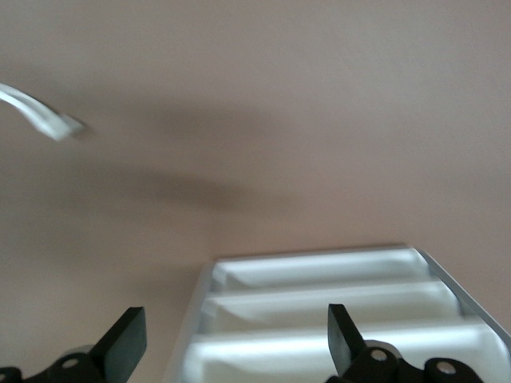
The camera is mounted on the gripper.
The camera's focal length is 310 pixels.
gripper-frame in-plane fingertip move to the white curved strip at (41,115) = left 0.231 metres, then up 0.135 metres
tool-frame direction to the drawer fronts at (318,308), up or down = down
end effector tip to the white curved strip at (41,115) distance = 0.326 metres
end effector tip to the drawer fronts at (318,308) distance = 0.189 metres
